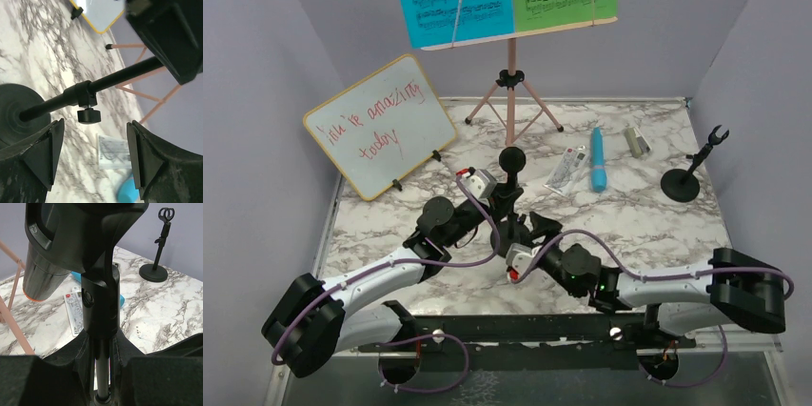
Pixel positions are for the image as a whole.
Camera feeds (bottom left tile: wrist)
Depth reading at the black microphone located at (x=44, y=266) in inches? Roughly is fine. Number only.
4
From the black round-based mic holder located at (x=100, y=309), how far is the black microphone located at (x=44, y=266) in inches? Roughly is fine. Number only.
2
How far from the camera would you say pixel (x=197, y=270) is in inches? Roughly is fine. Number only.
26
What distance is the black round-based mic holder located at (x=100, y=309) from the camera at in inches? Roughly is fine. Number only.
4
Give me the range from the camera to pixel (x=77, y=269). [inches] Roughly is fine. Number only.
4
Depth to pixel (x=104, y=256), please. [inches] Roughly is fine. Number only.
3
